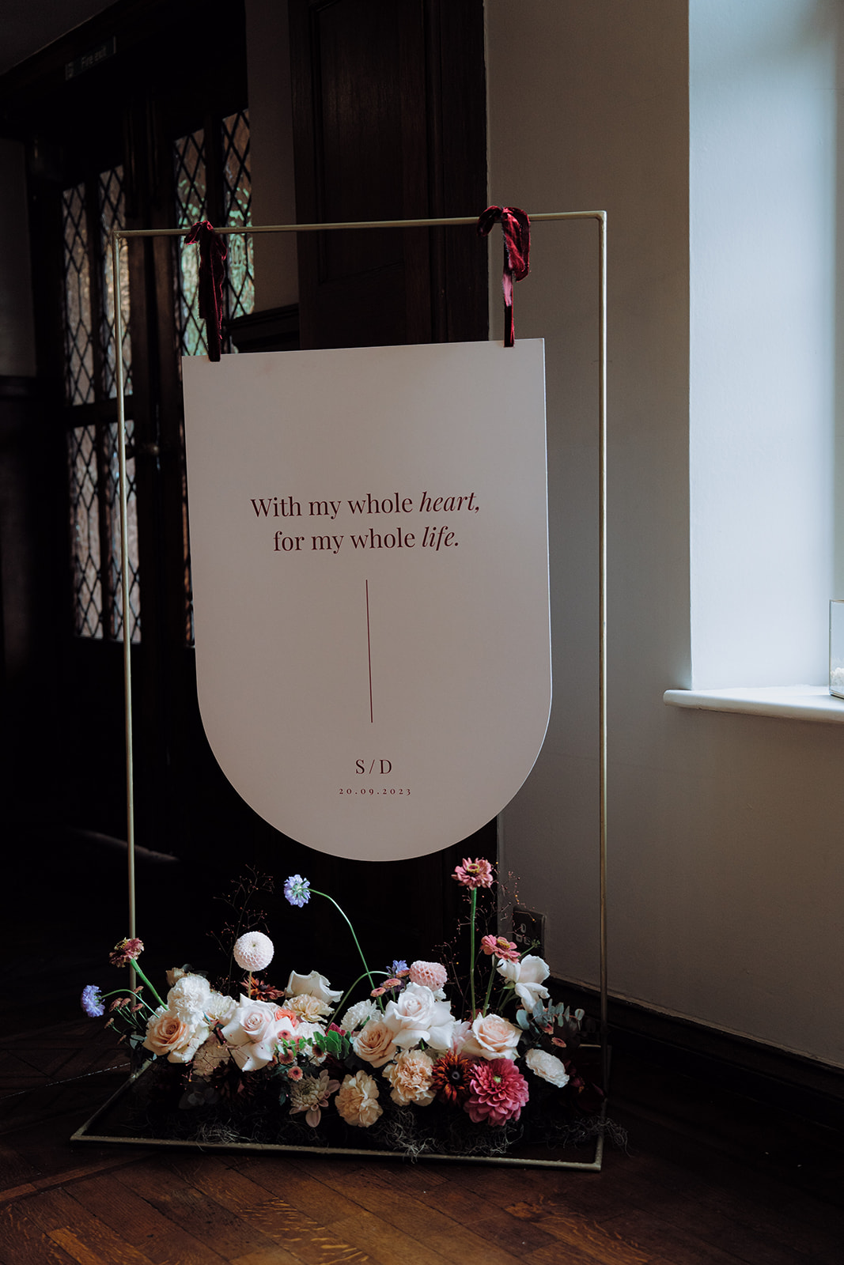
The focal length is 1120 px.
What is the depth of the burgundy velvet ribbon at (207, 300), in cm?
234.6
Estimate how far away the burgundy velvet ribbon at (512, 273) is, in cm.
224.6
